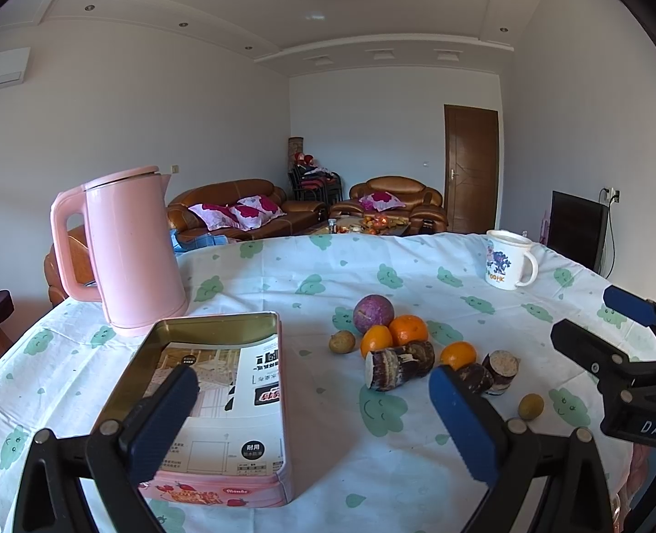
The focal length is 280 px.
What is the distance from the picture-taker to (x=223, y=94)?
9.582 feet

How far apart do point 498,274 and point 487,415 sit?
1.569 feet

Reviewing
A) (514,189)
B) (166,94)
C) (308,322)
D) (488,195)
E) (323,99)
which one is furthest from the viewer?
(323,99)

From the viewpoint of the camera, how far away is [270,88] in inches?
148.74

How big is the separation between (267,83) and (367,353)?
15.250ft

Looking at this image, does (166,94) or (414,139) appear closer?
(166,94)

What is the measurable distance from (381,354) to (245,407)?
0.439 ft

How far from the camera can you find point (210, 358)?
286 mm

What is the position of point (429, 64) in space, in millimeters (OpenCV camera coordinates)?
(1624, -3187, 3325)

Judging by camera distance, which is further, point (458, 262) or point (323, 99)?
point (323, 99)

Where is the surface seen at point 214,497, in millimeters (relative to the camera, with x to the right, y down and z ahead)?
(-70, 144, 120)

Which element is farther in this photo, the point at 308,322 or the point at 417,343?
the point at 308,322

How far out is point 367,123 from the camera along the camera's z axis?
4.043m

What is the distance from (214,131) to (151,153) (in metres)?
0.984

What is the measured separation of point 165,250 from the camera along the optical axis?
0.355m

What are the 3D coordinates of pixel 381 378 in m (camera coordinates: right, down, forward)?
(0.049, 0.100, 0.234)

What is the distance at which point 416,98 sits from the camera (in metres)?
3.662

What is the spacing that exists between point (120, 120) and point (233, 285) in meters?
2.576

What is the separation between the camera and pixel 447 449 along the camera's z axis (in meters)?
0.173

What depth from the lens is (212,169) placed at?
3.010 metres

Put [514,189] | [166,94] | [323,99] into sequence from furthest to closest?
[323,99]
[514,189]
[166,94]

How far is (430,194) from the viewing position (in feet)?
12.016

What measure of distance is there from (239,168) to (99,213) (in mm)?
3523
